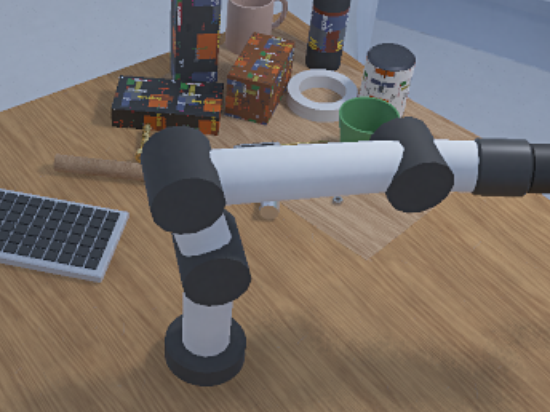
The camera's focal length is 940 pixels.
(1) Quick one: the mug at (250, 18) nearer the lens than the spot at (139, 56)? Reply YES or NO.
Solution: YES
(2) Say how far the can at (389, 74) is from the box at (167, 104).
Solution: 1.1 ft
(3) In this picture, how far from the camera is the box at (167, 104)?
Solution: 4.8 ft
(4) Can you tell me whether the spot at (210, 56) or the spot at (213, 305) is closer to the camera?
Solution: the spot at (213, 305)
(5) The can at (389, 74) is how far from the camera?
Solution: 4.8 ft
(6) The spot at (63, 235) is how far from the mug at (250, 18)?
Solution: 1.8 ft
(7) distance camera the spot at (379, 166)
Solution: 3.4 ft
